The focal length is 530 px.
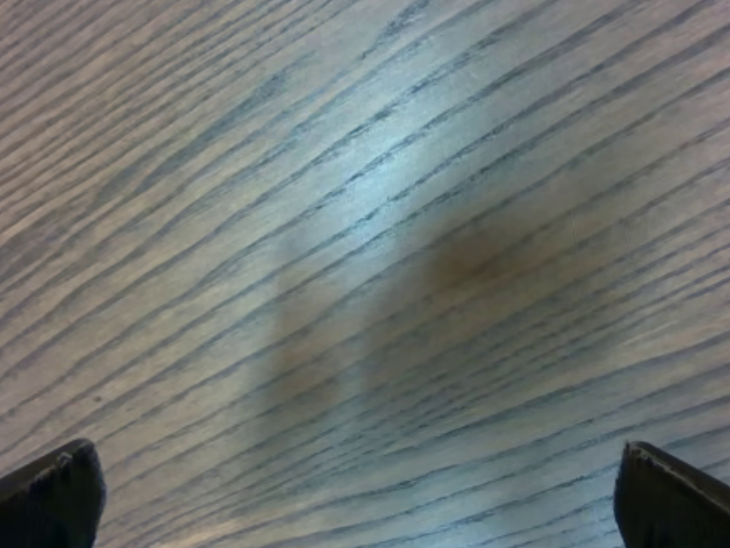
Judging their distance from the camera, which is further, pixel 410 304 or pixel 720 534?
pixel 410 304

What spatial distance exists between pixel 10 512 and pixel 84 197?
129mm

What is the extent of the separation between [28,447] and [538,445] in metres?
0.179

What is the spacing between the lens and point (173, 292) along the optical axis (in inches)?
6.89

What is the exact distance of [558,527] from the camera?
165 mm

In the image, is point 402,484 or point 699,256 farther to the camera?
point 402,484

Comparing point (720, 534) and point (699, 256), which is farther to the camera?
point (699, 256)

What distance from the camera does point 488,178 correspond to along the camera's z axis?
155 mm

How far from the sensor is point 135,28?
166 millimetres

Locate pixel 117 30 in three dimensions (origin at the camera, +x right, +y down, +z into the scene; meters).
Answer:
(-0.079, -0.077, 0.167)

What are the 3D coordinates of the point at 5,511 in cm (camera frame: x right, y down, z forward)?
(-4.7, 3.1, 6.9)

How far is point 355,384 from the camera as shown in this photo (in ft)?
0.556

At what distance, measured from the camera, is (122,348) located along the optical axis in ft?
0.593

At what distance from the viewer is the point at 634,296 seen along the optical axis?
0.153 meters

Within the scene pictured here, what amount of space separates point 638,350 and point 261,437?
0.120m

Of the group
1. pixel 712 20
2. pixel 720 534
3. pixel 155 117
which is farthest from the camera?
pixel 155 117

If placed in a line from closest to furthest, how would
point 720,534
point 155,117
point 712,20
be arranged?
point 720,534, point 712,20, point 155,117

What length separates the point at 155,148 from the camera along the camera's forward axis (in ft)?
0.557

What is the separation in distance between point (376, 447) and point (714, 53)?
148 mm

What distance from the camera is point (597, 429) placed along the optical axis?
15.9 centimetres

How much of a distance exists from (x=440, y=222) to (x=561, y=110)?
46 mm

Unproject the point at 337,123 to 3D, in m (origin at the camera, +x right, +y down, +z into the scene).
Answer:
(-0.008, -0.045, 0.160)
